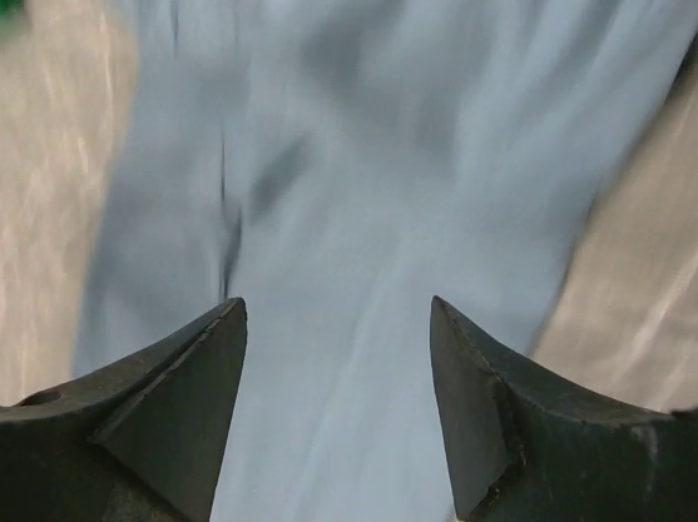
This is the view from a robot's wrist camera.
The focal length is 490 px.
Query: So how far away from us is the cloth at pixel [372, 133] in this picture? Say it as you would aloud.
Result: twenty-six centimetres
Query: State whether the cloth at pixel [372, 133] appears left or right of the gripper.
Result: right
